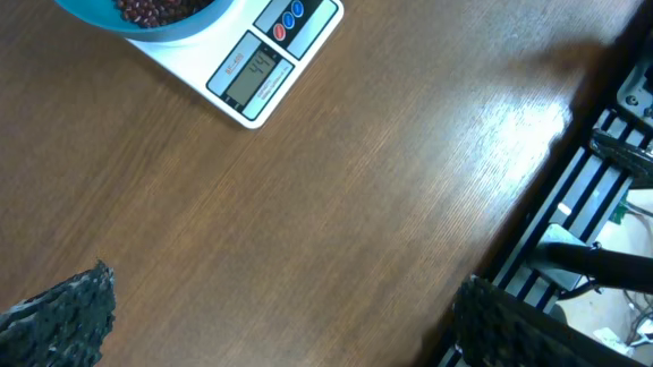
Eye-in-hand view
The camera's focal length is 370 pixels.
How far is the display seen at (256, 71) from my fingertips?
Answer: 27.8 cm
